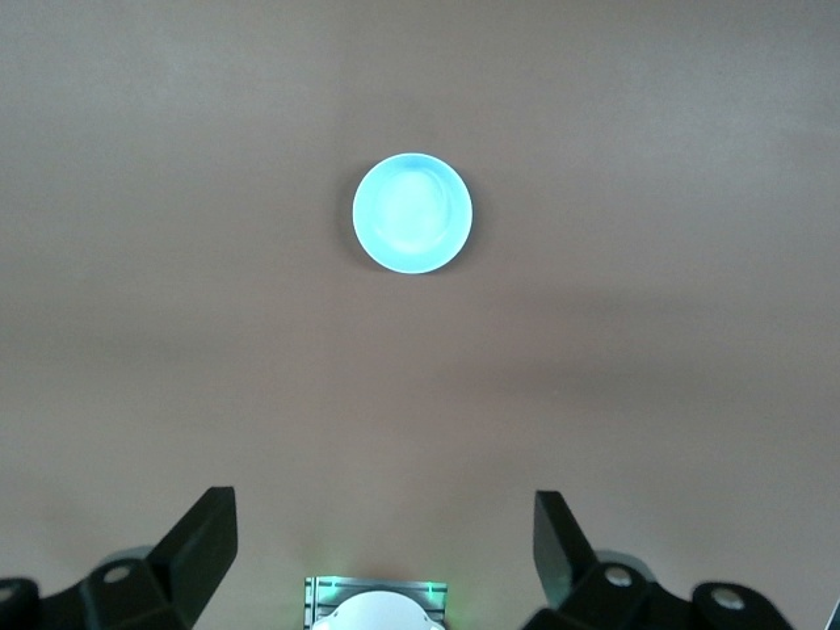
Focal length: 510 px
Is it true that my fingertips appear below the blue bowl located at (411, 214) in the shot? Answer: Yes.
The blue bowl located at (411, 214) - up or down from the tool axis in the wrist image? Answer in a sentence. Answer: From the wrist cam's viewpoint, getting the tool on the blue bowl located at (411, 214) means going up.
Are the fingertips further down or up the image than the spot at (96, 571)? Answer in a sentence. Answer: In the image, the fingertips appear further up.
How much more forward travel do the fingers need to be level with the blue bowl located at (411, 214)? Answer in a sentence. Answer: The blue bowl located at (411, 214) lies ahead of the gripper tips, along the gripper axis, by 40.6 centimeters.
